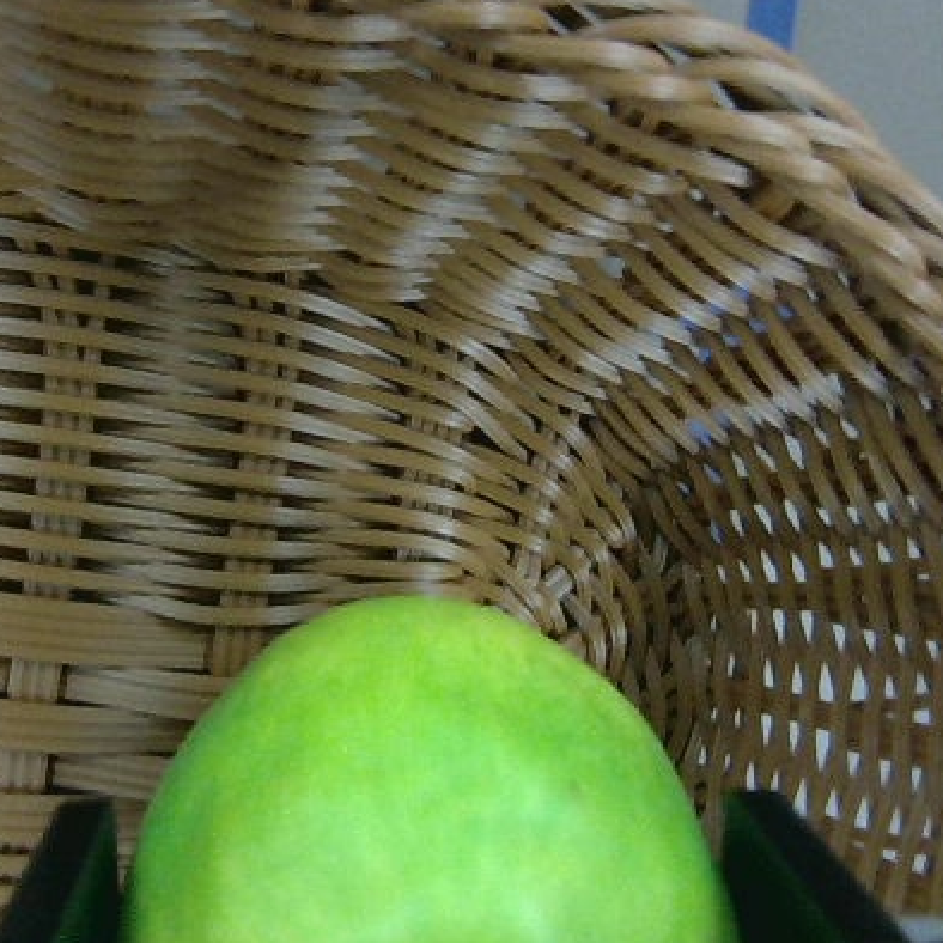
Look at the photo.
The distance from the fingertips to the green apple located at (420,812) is 0.03 meters.
